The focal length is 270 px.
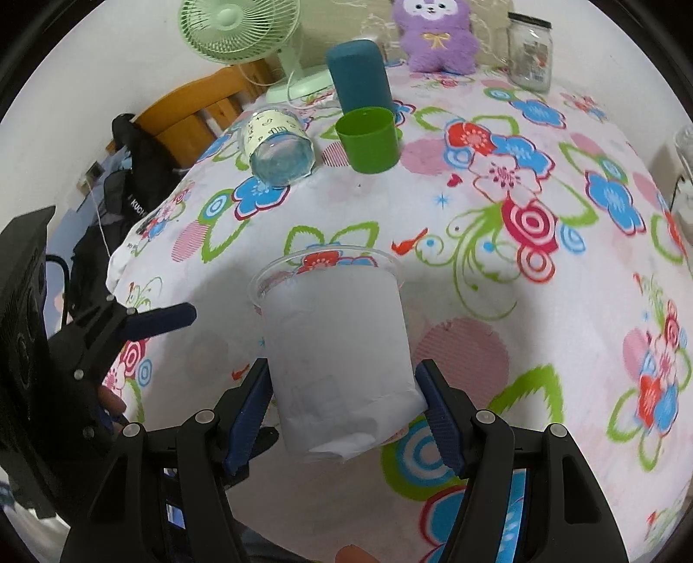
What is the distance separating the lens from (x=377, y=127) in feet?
0.703

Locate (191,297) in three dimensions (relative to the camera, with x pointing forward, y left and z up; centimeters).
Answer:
(21.8, 14.2, -0.1)

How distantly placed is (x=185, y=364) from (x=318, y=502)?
0.490 feet

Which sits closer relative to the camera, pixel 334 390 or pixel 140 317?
pixel 334 390

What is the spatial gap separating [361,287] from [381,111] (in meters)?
0.194

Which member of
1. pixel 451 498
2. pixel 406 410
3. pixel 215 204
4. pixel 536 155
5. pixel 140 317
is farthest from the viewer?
pixel 215 204

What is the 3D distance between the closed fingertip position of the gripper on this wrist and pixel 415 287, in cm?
6.9

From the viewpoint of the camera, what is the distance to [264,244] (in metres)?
0.219

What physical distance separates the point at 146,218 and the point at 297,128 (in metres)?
0.584

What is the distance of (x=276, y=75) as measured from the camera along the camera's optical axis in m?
0.474

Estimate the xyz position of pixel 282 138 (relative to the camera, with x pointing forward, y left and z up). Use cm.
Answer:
(19.9, 5.4, 13.7)

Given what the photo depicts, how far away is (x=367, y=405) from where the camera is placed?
79 mm

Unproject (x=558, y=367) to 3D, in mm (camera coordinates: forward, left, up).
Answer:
(115, -125, -42)

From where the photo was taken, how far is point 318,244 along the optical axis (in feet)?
0.662

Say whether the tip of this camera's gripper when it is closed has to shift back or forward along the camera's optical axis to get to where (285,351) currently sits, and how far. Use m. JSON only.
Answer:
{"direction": "back", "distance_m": 0.036}

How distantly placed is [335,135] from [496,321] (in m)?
0.265

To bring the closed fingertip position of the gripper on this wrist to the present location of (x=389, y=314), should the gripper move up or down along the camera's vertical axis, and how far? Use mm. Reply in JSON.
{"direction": "up", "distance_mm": 30}

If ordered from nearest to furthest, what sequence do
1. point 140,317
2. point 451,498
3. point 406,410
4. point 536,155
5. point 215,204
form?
point 406,410 < point 451,498 < point 140,317 < point 536,155 < point 215,204

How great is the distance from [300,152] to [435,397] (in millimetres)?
228

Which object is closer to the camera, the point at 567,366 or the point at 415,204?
the point at 567,366

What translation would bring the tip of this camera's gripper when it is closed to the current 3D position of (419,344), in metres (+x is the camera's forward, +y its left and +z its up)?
(0.018, -0.042, 0.009)

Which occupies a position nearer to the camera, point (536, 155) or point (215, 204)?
point (536, 155)

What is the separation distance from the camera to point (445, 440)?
0.242 ft

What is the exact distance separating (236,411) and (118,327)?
11.8cm

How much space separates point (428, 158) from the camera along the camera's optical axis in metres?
0.215

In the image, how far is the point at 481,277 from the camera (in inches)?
6.05

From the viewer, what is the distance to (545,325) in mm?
128
